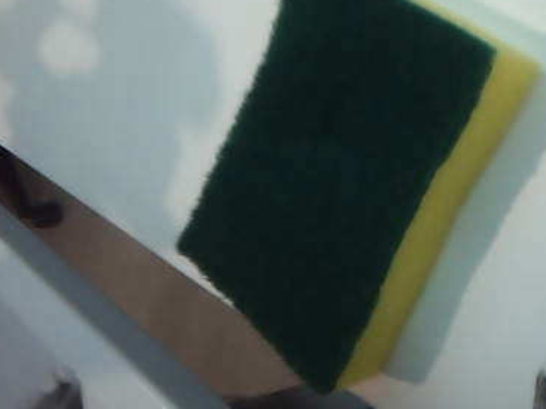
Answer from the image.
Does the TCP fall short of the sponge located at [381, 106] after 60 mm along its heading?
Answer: Yes.
